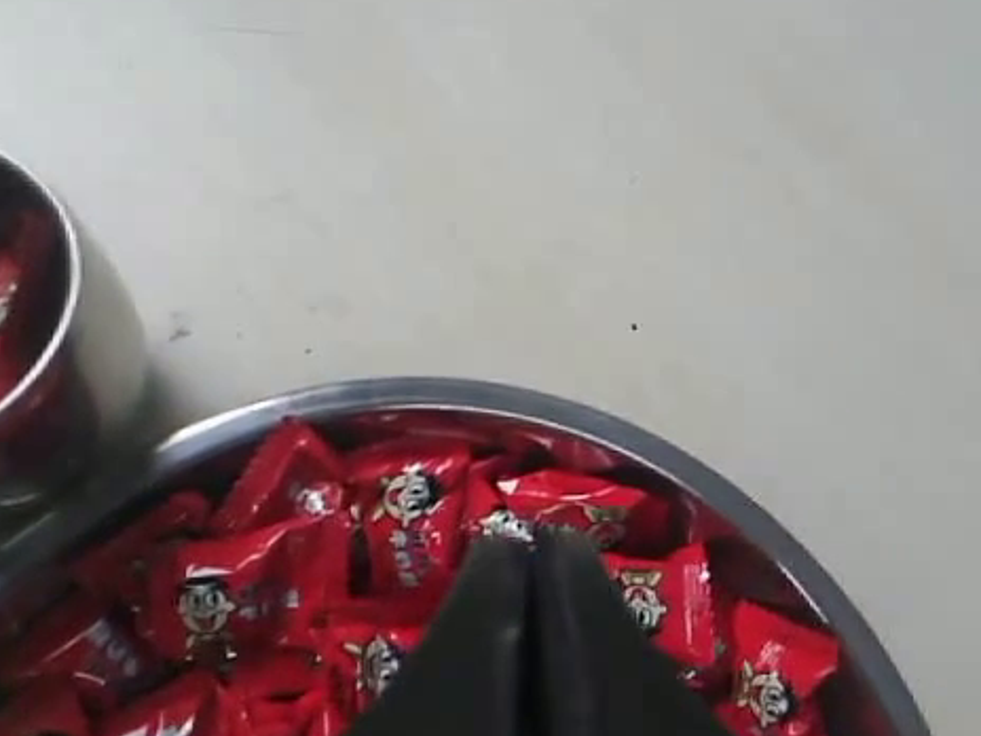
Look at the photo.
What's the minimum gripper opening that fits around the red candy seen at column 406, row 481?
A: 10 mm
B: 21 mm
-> B
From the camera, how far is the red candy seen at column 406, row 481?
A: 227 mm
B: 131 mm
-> A
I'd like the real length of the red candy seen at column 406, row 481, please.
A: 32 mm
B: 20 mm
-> A
